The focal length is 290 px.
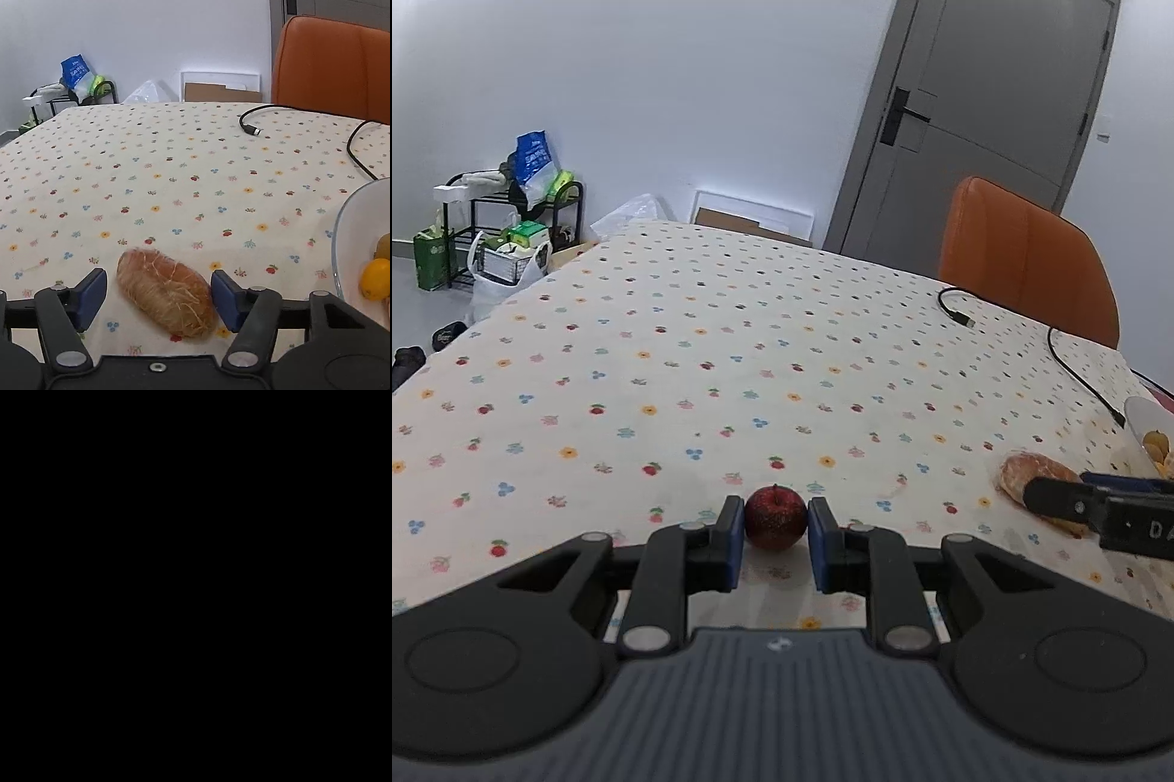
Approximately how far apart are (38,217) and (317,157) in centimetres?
29.0

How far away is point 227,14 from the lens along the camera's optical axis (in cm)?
136.2

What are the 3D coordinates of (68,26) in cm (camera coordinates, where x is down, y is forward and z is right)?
(-116.5, 162.2, -82.1)

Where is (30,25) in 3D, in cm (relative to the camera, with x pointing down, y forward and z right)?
(-130.2, 166.7, -118.0)

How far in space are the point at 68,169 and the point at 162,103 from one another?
0.226 m

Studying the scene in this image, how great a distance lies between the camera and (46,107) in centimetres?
195.3

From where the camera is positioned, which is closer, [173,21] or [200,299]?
[200,299]

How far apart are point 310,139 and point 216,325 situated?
0.267 meters

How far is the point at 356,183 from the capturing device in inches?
10.06

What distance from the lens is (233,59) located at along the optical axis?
149.9 centimetres

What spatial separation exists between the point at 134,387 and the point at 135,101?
5.391 feet

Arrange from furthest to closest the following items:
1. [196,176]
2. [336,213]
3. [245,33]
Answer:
[245,33], [196,176], [336,213]

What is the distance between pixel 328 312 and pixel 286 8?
5.212 feet

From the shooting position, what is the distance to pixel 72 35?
1.660 m

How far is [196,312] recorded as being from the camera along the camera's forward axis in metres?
0.146

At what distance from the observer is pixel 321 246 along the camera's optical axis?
0.195 meters

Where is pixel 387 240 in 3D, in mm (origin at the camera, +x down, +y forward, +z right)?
(28, 160, 127)

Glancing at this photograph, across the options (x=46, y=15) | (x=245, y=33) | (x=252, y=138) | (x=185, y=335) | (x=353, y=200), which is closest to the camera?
(x=185, y=335)

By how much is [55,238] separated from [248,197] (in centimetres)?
16.3

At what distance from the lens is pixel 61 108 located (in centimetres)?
196.6

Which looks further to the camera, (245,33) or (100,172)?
(245,33)

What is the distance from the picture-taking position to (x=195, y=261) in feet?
0.626

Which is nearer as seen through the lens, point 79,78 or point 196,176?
point 196,176
